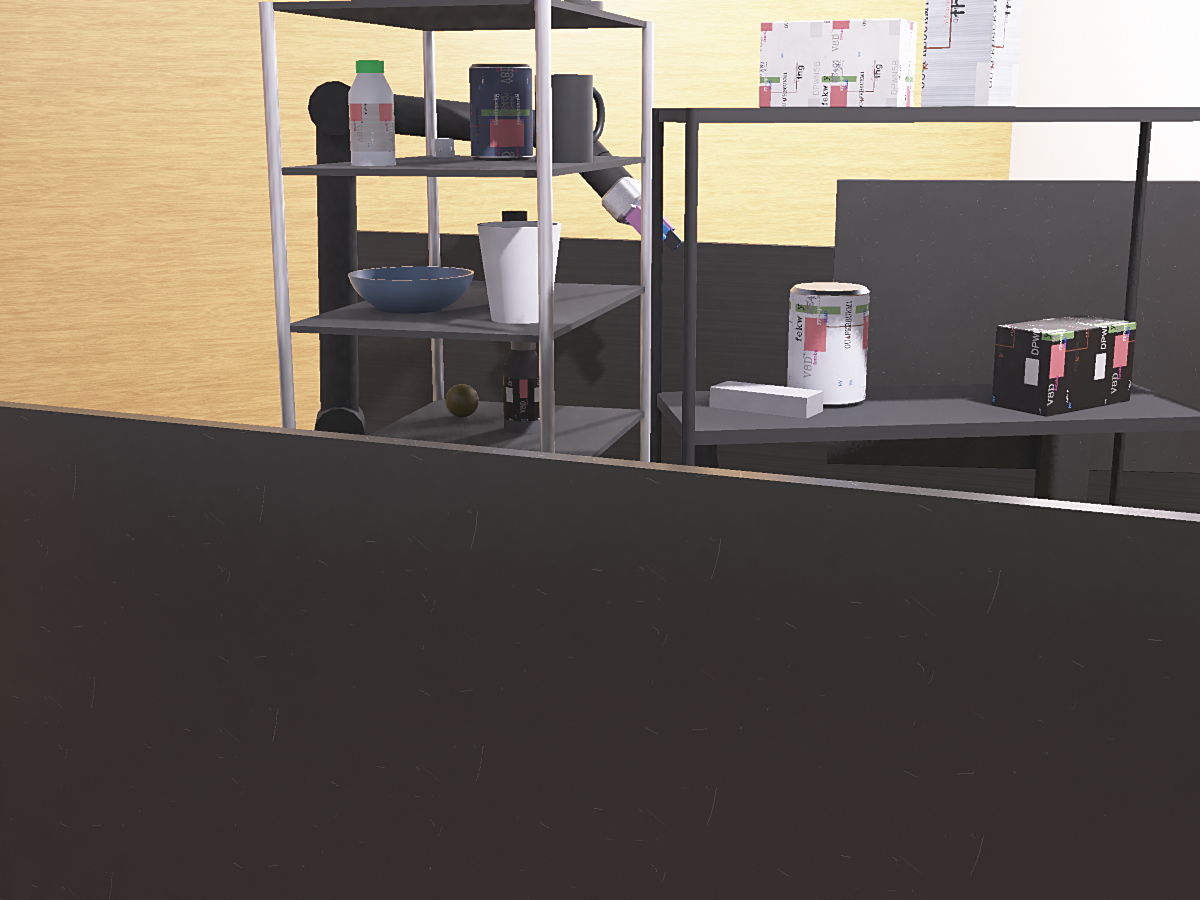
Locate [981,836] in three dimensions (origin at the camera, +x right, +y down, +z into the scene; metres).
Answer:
(0.287, 0.291, 1.080)

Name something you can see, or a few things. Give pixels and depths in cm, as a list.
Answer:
- ball (462, 400): 183.0 cm
- box (837, 63): 124.7 cm

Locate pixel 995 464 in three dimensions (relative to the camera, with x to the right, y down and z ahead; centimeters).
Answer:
(46.6, 1.7, 169.2)

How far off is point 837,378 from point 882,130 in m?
3.765

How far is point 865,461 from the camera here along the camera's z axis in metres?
1.710

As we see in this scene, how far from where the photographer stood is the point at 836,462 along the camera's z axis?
171.4cm

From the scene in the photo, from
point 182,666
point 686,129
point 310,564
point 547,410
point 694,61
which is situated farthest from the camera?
point 694,61

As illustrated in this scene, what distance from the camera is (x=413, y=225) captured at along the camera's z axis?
4.244 meters

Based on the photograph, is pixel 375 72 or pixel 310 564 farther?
pixel 375 72

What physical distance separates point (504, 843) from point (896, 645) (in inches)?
15.85

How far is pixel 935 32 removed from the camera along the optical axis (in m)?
1.281

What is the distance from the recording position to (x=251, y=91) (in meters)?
3.967

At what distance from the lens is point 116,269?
3.912m

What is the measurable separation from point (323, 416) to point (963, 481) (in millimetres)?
964

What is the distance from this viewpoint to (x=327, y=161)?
6.305 ft

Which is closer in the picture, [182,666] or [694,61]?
[182,666]

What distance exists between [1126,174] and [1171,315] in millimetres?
3288

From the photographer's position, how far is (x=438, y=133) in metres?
1.986
